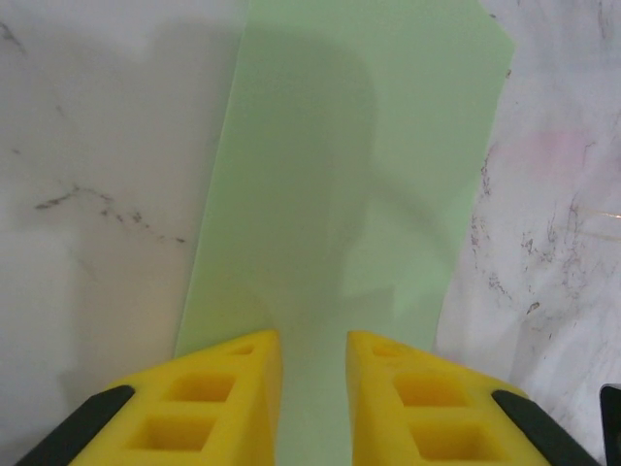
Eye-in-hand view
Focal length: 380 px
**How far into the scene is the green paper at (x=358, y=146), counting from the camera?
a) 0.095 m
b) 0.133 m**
a) 0.095 m

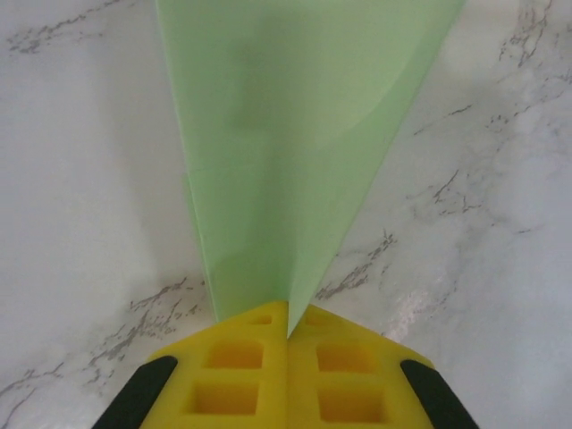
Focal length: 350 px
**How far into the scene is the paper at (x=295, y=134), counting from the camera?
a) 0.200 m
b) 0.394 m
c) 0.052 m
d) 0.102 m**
d) 0.102 m

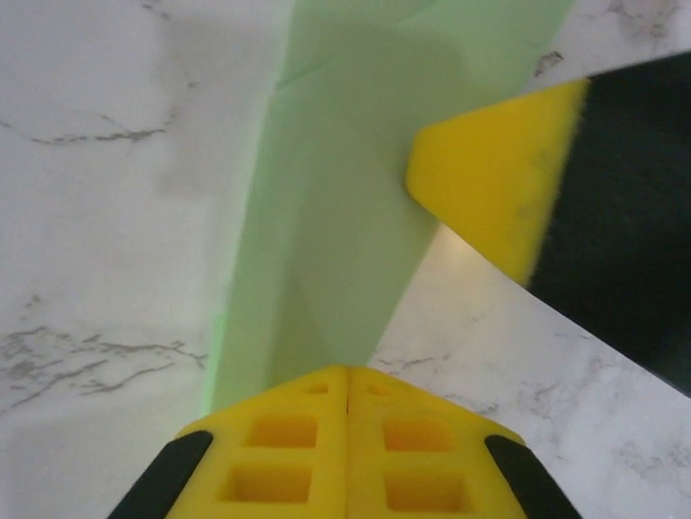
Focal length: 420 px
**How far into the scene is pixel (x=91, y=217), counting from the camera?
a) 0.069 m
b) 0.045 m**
a) 0.069 m

